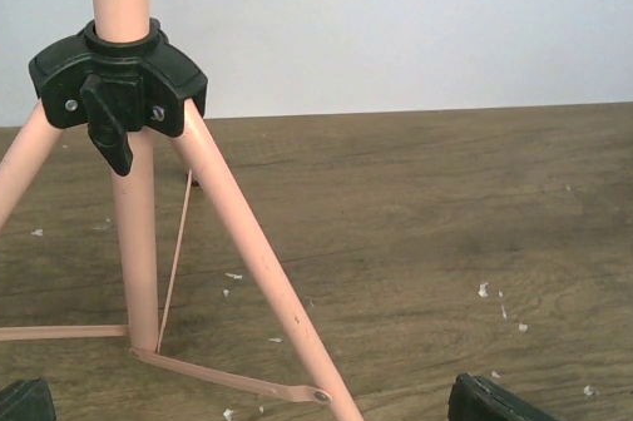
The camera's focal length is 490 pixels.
Question: Judging by the camera image, is 'the gripper is not to the left of the black plastic hub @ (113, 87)' true or false?
A) true
B) false
Answer: A) true

Question: Turning the picture 90 degrees anticlockwise into portrait, which half would hold the black plastic hub, the bottom or top?
A) top
B) bottom
Answer: B) bottom

